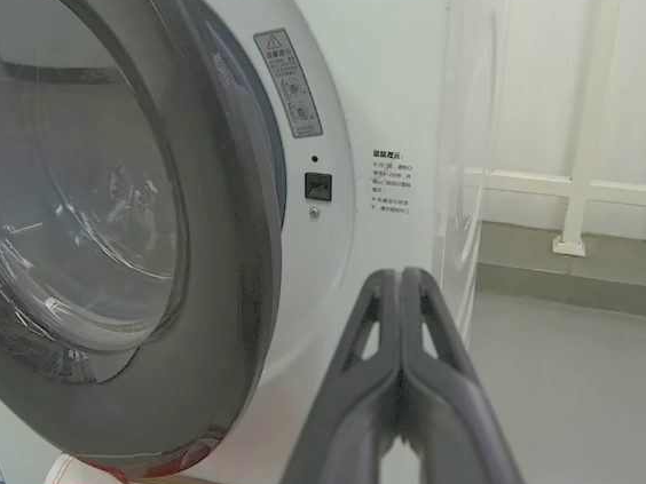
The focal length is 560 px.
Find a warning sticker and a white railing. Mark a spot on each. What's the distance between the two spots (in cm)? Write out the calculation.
Warning sticker: at (272, 41), depth ≈ 41.0 cm
White railing: at (582, 190), depth ≈ 116.5 cm
Gap across the image ≈ 51.8 cm
Depth gap = 116.5 − 41.0 = 75.5 cm
Straight-line distance = √(gap across the image² + depth gap²) = √(51.8² + 75.5²) = 91.6 cm
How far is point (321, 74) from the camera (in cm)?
40.6
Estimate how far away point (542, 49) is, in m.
1.164
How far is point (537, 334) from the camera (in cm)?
109.8
